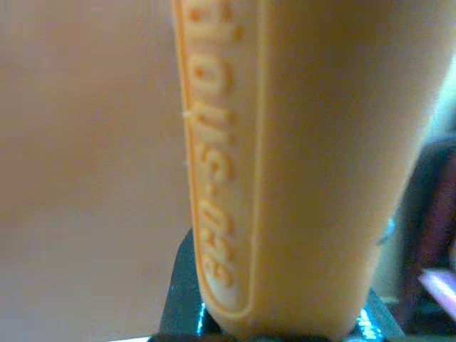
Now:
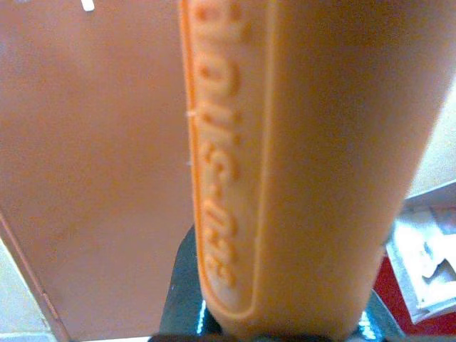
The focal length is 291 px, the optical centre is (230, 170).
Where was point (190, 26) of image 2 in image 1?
moved
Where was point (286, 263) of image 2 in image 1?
moved
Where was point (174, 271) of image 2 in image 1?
on the gripper
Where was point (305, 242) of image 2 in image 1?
moved
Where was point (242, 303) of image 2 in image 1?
moved
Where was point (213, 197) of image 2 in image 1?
moved
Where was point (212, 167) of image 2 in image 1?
moved
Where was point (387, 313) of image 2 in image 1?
on the gripper
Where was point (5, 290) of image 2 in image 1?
out of view
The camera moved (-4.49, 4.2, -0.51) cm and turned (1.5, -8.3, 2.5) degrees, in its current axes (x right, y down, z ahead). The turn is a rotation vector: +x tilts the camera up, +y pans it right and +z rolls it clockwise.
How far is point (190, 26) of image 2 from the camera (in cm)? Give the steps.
In image 1: it moved, so can't triangulate
Depth ~ 4.8 cm
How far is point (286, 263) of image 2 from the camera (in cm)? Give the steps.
In image 1: it moved, so can't triangulate
Depth ~ 5.5 cm
